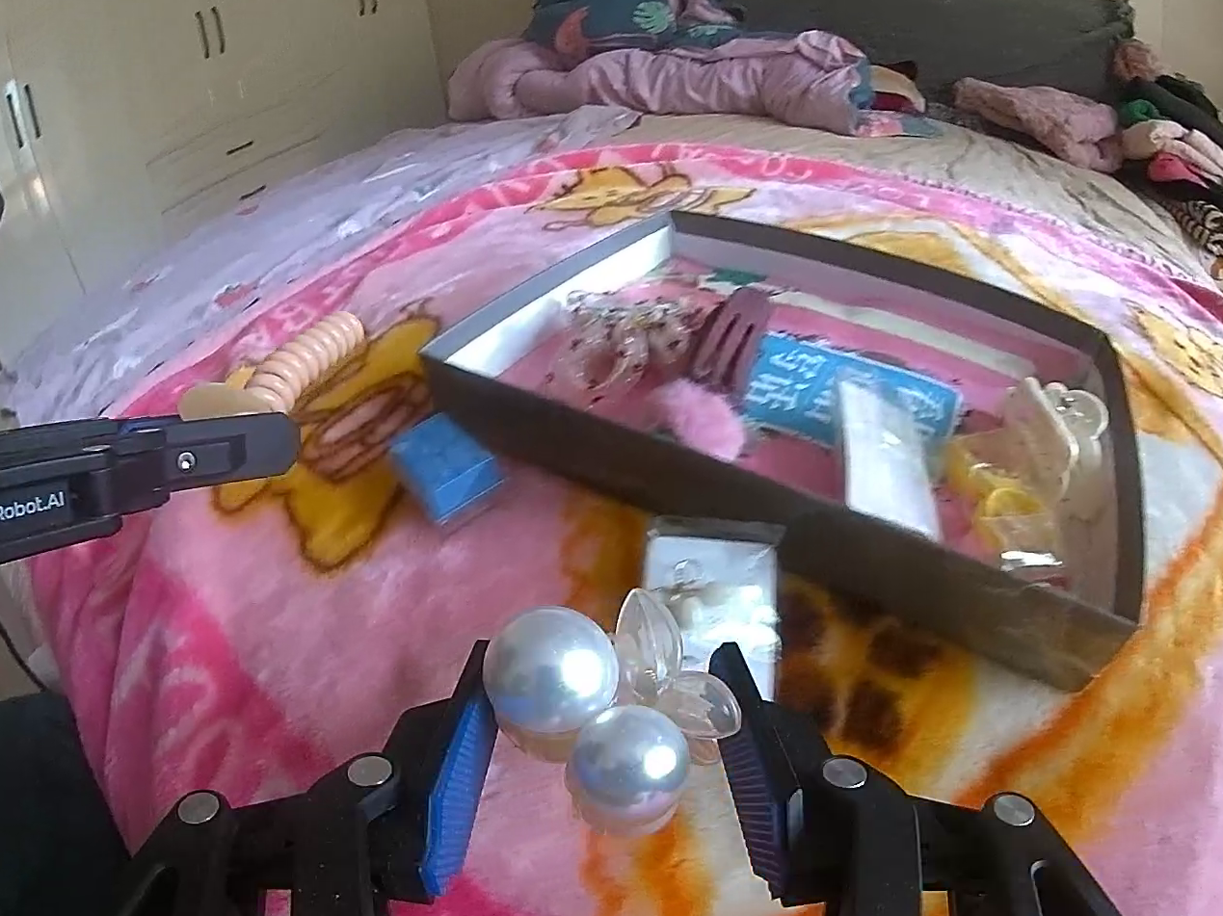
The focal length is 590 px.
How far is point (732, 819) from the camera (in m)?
0.146
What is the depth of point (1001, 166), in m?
0.788
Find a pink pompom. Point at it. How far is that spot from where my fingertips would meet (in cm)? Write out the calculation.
Where the fingertips would meet: pixel (609, 676), depth ~ 12.9 cm
Pink pompom: pixel (694, 411), depth ~ 21.0 cm
Ahead = object depth - fingertip depth = 21.0 - 12.9 = 8.1 cm
Right of the fingertips ~ 3.1 cm
Down from the fingertips ~ -7.3 cm
Total distance = sqrt(ahead**2 + right**2 + down**2) = sqrt(8.1**2 + 3.1**2 + (-7.3)**2) = 11.3 cm
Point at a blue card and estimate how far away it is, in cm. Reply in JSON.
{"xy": [790, 394], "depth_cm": 26.3}
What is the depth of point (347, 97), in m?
1.927
